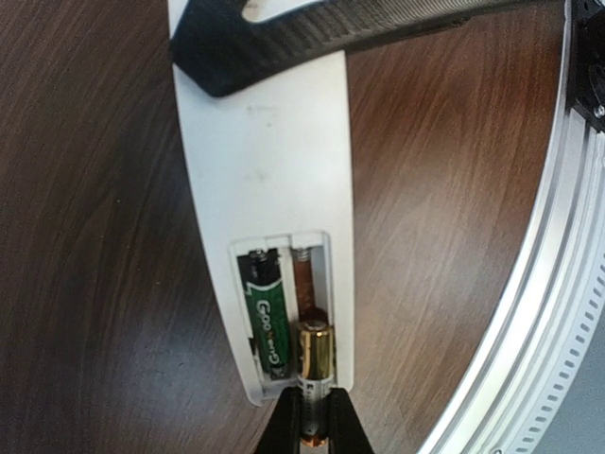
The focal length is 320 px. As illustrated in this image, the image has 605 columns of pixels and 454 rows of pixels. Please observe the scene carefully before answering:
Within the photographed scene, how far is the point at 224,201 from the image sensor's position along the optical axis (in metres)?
0.067

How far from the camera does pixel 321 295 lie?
82 millimetres

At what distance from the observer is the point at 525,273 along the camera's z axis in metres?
0.196

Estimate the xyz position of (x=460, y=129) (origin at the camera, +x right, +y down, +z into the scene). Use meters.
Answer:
(0.102, -0.073, 0.192)

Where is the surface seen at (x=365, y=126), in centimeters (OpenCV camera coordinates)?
(3.4, -6.8, 18.7)

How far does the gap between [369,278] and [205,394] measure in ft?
0.426

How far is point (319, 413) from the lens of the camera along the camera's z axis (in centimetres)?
8.8

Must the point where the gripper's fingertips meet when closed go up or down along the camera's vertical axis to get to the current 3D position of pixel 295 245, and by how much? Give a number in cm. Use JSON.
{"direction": "up", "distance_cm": 5.1}

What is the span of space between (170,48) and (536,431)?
34.5cm

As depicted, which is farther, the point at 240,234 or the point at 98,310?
the point at 98,310

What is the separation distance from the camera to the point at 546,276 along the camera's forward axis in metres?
0.198

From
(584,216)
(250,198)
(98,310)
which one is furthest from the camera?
(584,216)

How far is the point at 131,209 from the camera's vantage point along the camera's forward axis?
179mm

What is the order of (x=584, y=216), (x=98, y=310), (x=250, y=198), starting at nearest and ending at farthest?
(x=250, y=198)
(x=98, y=310)
(x=584, y=216)

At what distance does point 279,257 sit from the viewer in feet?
0.259

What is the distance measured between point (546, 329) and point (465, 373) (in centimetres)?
8.1

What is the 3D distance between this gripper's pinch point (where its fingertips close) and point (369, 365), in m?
0.107

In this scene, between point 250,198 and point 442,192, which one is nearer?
point 250,198

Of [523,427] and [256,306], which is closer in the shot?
[256,306]

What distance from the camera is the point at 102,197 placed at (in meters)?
0.177

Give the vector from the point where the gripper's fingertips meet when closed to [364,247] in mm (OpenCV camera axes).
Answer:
(31, -47, 95)

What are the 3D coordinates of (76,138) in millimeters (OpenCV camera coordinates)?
(-165, -69, 175)

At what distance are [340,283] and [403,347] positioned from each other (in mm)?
137

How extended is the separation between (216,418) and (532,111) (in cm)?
32.6

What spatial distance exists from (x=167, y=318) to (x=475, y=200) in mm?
213

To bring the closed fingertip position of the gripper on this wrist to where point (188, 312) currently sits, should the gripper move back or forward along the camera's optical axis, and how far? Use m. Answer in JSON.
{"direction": "forward", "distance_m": 0.089}

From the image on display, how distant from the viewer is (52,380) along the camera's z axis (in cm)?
17.5
